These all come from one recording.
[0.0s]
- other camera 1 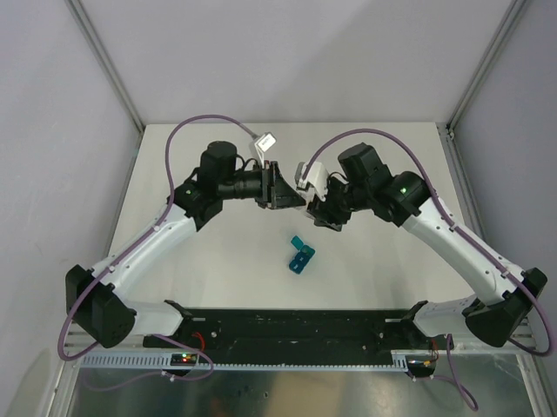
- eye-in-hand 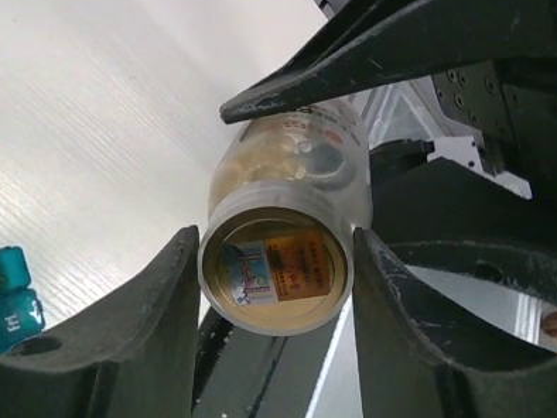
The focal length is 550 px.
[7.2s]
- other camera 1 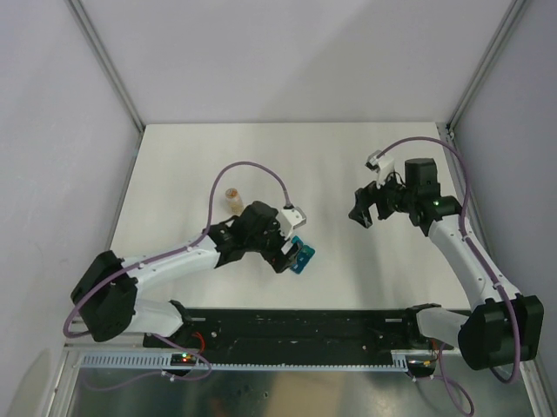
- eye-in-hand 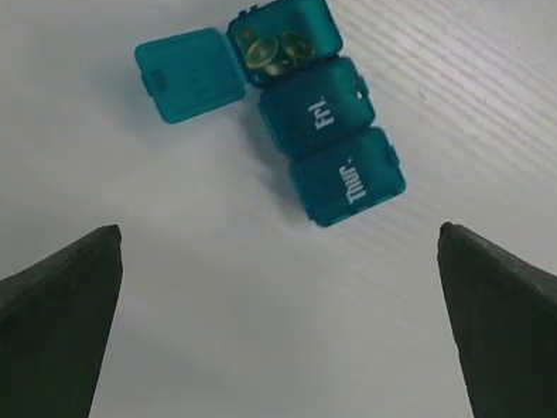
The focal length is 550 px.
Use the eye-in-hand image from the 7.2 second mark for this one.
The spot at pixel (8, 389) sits 92 millimeters from the camera.
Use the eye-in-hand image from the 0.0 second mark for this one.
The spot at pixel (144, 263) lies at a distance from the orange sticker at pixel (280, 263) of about 327 millimeters.
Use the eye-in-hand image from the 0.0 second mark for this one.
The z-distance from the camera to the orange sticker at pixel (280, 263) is 142 millimeters.
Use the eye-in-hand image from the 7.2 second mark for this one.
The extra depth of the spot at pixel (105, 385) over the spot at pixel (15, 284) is 130 millimeters.
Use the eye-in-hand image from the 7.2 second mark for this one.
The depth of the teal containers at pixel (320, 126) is 207 millimeters.
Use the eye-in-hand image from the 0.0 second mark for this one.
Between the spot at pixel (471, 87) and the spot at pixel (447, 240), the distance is 52 millimeters.
